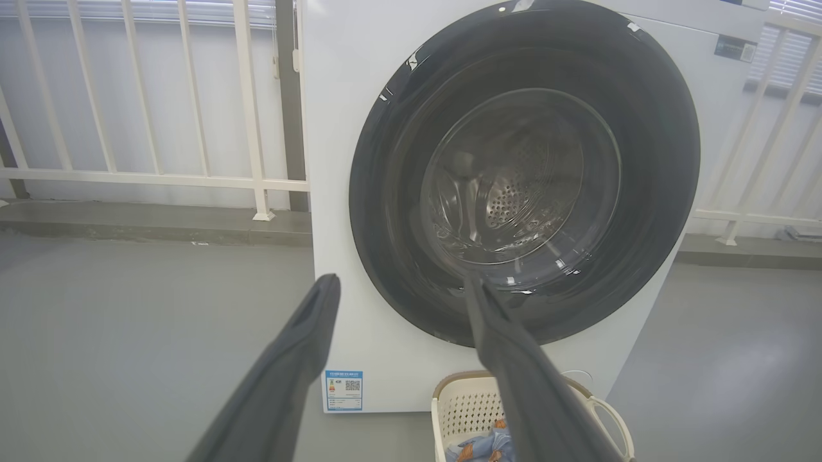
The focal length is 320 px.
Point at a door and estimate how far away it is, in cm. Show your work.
Location: (655, 160)
Opposite edges: (350, 173), (698, 173)
Apparent span = 698 - 350 = 348 px
Real span: about 47.4 cm
Distance = focal length * real span / apparent span = 320 * 47.4 / 348 = 43.6 cm
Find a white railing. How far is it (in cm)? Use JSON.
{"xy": [148, 179], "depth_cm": 126.3}
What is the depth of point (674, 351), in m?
0.90
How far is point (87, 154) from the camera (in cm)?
121.2
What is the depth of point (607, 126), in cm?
42.2
